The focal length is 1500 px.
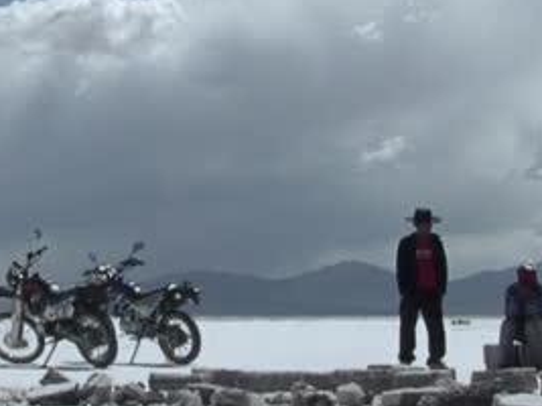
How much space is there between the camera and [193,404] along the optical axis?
10.6 m

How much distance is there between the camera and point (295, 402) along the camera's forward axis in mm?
11001

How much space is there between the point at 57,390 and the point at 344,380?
2.46 metres

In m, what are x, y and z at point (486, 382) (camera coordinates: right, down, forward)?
(1.63, 1.36, 11.44)

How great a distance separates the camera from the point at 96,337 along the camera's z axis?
17.9 m

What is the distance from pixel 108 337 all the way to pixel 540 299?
5758 mm

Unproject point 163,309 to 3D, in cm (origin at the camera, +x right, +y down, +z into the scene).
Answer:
(-133, 131, 1856)

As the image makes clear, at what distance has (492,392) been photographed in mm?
10545

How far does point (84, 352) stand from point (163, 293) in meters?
1.35

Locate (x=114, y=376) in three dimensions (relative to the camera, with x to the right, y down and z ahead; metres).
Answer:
(-1.63, 1.81, 15.73)

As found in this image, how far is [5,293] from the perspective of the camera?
18613 mm

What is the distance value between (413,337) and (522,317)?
1574 millimetres

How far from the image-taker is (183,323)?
18.6 m

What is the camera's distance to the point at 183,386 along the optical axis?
1161 cm

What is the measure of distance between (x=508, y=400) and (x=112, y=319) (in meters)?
8.88

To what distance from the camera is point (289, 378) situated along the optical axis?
1256 centimetres

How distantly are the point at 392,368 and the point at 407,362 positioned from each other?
2376 mm

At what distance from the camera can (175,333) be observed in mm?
18553
